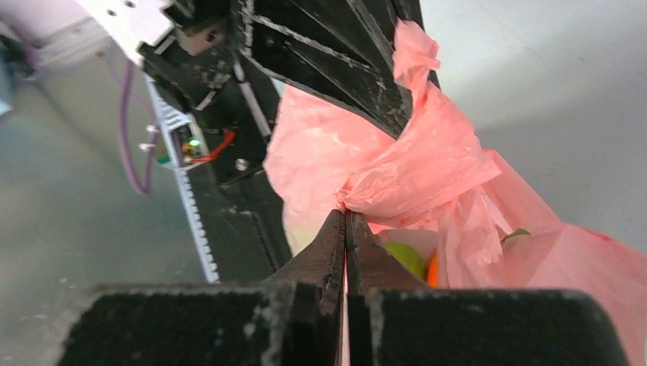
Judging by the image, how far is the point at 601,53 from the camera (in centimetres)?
44.6

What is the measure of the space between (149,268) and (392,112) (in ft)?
1.296

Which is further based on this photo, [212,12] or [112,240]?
[112,240]

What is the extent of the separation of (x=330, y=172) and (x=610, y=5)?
538mm

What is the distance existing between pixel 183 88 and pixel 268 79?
0.547 ft

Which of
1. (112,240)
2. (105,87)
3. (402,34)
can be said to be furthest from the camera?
(105,87)

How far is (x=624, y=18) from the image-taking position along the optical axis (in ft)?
1.507

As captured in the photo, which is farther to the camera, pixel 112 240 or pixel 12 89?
pixel 12 89

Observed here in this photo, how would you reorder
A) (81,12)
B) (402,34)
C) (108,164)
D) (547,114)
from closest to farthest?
(402,34)
(547,114)
(108,164)
(81,12)

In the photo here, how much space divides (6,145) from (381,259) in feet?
2.177

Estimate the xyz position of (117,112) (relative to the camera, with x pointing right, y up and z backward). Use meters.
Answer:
(-0.287, 0.098, -0.551)

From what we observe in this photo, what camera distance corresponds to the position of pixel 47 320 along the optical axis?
1.456ft

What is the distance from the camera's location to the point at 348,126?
0.512 ft

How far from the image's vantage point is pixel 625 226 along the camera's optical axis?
1.200ft

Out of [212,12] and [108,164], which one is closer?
[212,12]

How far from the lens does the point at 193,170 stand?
0.485 metres

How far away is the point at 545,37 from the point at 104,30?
657 millimetres

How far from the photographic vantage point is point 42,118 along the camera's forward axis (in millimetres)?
575

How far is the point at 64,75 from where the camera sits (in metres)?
0.603

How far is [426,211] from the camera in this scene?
133 millimetres

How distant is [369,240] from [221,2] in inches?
3.98

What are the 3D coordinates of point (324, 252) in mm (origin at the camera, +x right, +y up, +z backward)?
(1, -18, -100)

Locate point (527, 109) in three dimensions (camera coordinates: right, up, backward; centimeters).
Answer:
(24.1, 8.7, -43.6)
